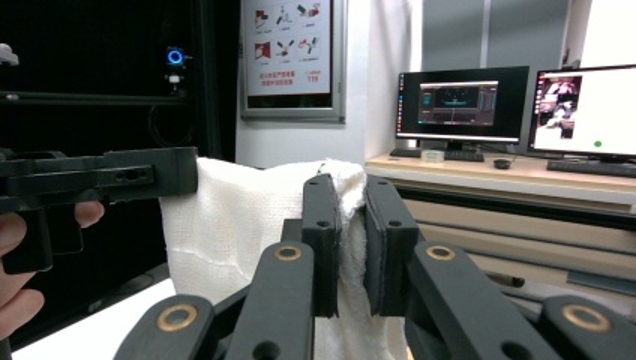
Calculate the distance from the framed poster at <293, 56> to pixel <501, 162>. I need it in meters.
around 1.1 m
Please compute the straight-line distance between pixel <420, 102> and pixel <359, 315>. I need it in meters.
around 1.8 m
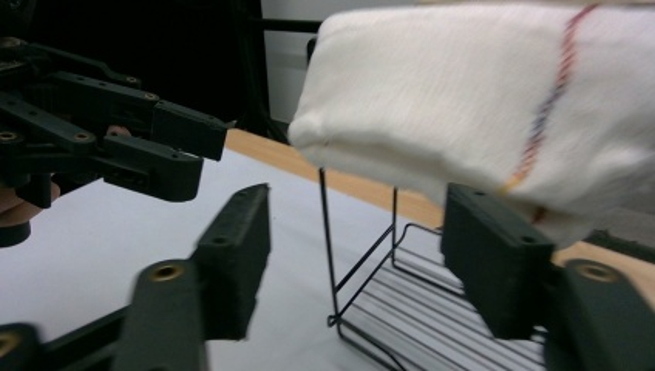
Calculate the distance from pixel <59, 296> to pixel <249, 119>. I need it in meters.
around 1.4 m
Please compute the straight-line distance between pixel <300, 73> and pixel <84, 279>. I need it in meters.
around 1.6 m
